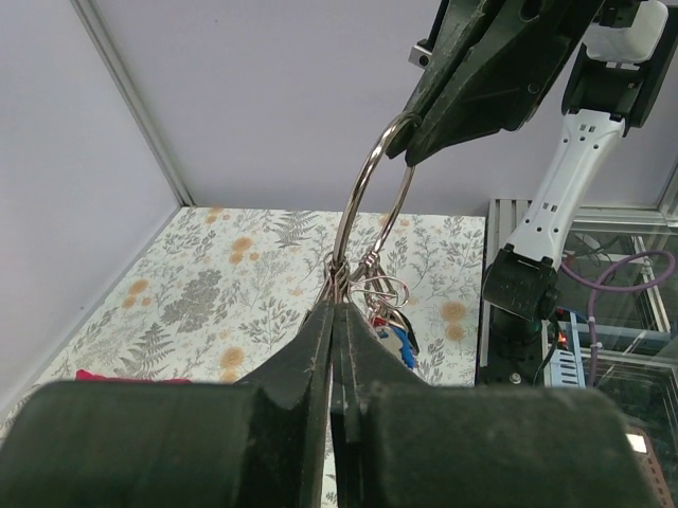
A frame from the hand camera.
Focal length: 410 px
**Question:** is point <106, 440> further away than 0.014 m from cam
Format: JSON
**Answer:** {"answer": true}

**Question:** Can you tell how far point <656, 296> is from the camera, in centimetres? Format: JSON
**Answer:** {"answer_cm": 60.4}

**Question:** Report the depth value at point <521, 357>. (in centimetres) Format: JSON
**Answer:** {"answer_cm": 55.5}

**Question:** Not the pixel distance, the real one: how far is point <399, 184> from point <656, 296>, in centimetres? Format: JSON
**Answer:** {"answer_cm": 47.6}

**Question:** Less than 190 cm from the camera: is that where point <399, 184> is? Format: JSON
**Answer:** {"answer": true}

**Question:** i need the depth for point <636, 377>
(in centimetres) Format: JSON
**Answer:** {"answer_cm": 53.3}

